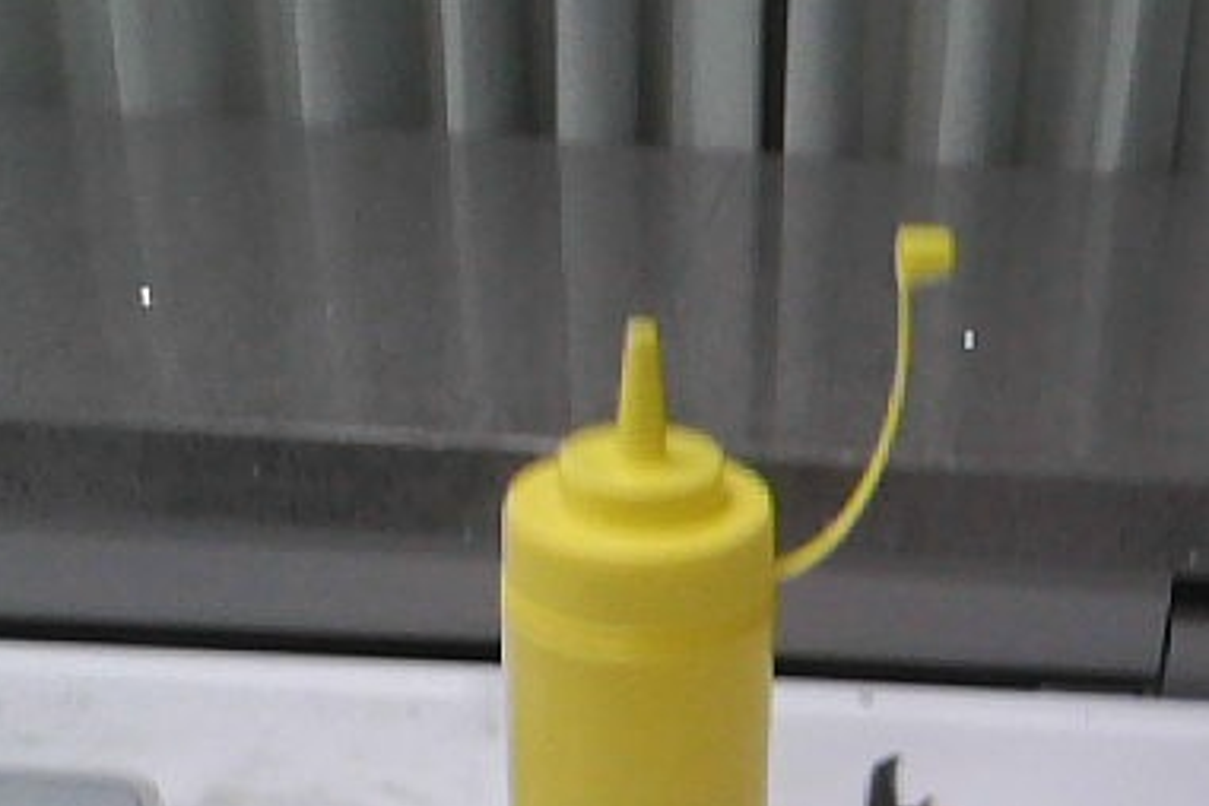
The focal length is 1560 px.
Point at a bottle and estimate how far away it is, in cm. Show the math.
Position in the image: (642, 569)
Endpoints: (503, 603), (770, 694)
Size in pixels = √((770 - 503)² + (694 - 603)²) = 282 px
Actual size ≈ 6.6 cm
Depth = focal length · actual size / size in pixels = 1560 · 6.6 / 282 = 36.5 cm
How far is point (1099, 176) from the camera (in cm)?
113.3
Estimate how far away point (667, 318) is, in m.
0.748
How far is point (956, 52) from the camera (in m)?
1.121
